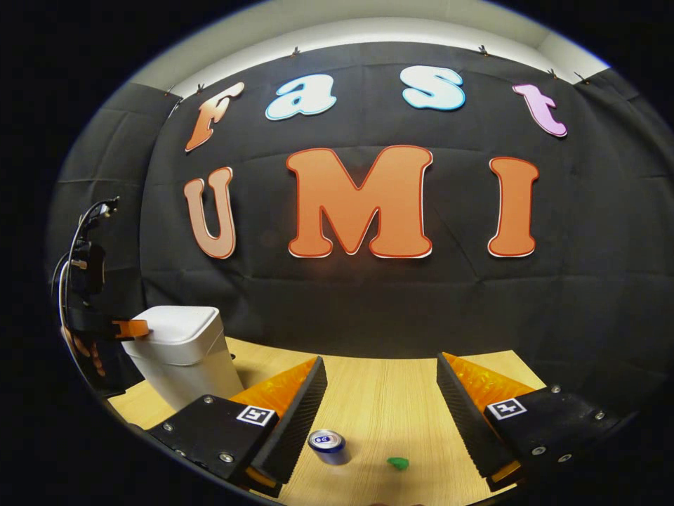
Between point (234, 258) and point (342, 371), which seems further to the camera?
point (234, 258)

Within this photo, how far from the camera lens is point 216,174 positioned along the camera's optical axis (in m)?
0.567

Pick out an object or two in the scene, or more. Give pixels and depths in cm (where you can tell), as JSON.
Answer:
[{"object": "small green crumpled paper", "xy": [397, 462]}, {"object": "wooden table", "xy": [378, 414], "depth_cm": 37.5}, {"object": "bin", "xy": [184, 355]}, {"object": "blue pop can", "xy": [328, 445]}]

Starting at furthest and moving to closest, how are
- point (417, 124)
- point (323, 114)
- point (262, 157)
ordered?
point (262, 157)
point (323, 114)
point (417, 124)

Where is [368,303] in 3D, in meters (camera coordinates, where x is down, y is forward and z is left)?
(0.149, 0.568, -0.079)

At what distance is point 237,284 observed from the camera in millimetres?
658

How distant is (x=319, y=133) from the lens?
0.517 metres

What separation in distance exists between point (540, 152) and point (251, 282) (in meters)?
0.956

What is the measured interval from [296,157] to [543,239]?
71.1 cm

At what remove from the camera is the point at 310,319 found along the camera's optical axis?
625 mm

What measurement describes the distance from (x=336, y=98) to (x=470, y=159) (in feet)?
1.361

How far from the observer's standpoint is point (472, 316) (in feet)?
1.679

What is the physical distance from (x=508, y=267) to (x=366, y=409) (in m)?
0.538

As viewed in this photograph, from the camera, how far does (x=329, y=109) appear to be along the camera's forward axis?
1.655ft

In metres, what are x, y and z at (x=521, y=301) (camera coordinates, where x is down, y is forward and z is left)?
(0.155, 0.463, -0.514)

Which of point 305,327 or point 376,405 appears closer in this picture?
point 376,405

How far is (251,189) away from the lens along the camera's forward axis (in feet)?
1.921

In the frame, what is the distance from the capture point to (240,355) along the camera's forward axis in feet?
2.088
